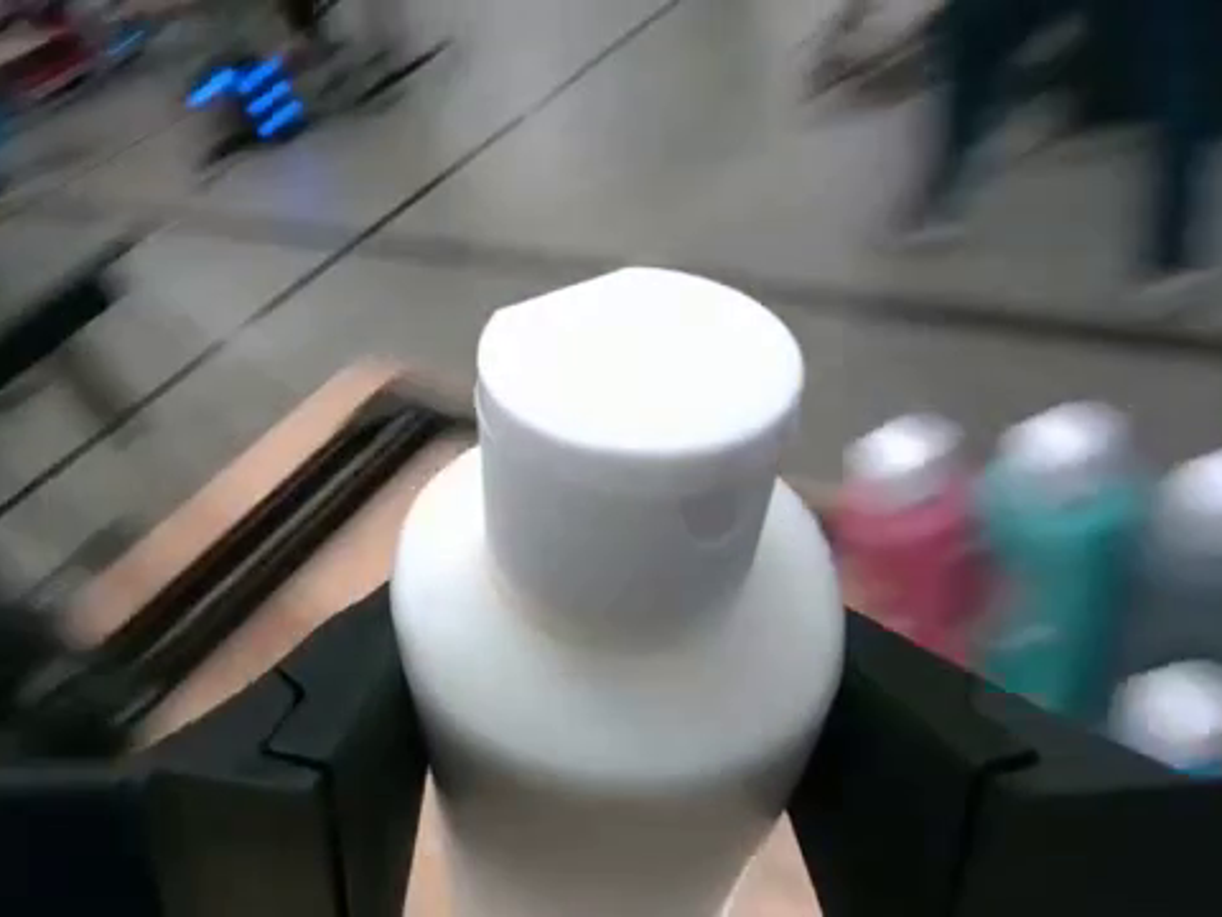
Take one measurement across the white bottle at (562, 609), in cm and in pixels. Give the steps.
Physical span: about 4.5 cm
Edges: (399, 636), (834, 566)
Span in the image = sqrt((834 - 399)^2 + (636 - 566)^2) = 441 px
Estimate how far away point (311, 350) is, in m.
2.755
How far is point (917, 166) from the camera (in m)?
2.519
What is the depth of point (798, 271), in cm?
229.3
